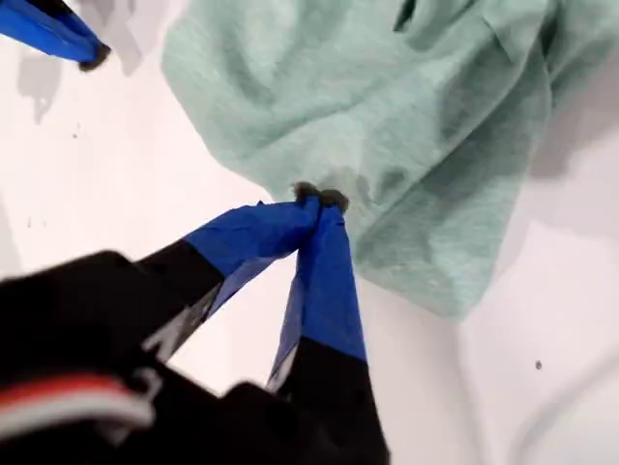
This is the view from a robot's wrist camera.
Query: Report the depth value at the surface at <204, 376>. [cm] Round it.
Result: About 28cm.
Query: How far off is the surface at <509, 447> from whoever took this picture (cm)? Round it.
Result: About 19cm.
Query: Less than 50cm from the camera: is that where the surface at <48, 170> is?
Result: Yes.
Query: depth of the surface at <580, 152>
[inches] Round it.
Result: About 7in.
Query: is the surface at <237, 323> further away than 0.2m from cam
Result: Yes.
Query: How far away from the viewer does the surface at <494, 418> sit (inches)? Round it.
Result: About 8in.
